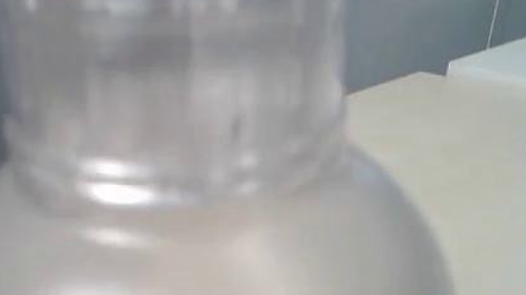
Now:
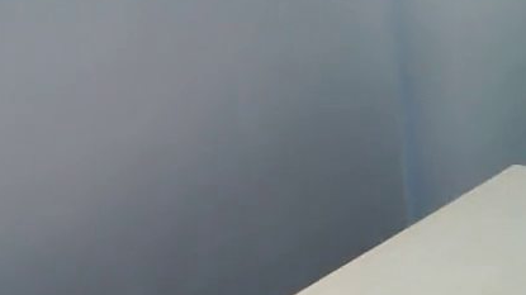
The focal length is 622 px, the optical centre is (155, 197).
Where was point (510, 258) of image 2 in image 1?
[408, 150]
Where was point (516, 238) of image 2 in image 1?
[416, 134]
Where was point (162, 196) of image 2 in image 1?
[12, 43]
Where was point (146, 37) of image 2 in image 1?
out of view
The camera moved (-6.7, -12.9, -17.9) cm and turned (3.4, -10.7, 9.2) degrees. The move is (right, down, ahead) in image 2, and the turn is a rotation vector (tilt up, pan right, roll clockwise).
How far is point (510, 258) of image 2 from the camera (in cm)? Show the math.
In image 1: (408, 150)
Lens distortion: small
Without the rotation = (408, 150) rotated by (-3.4, 10.7, -9.2) degrees = (545, 131)
Disparity in y = 131 - 258 = -127 px
Pixels from centre = 131 - 197 = -66 px
Depth = (focal length * move down - pixels from centre * move ahead) / disparity = (622 * (-12.9) - (-66) * (-17.9)) / (-127) = (-8023.8 - 1181.4) / (-127) = -9205.2 / (-127) = 72.5 cm
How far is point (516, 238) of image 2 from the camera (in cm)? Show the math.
In image 1: (416, 134)
Lens distortion: small
Without the rotation = (416, 134) rotated by (-3.4, 10.7, -9.2) degrees = (551, 112)
Disparity in y = 112 - 238 = -126 px
Pixels from centre = 112 - 197 = -85 px
Depth = (focal length * move down - pixels from centre * move ahead) / disparity = (622 * (-12.9) - (-85) * (-17.9)) / (-126) = (-8023.8 - 1521.5) / (-126) = -9545.3 / (-126) = 75.8 cm
